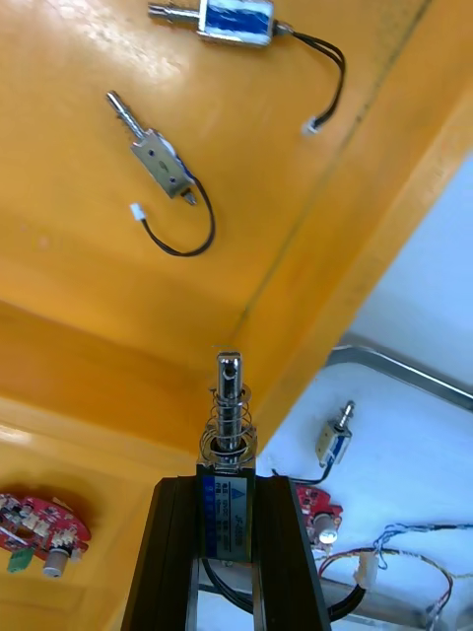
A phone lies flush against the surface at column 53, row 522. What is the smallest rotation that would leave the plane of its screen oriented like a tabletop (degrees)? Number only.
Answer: 1
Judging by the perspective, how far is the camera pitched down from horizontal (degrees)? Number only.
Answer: 63
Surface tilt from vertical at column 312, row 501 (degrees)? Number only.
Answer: 83
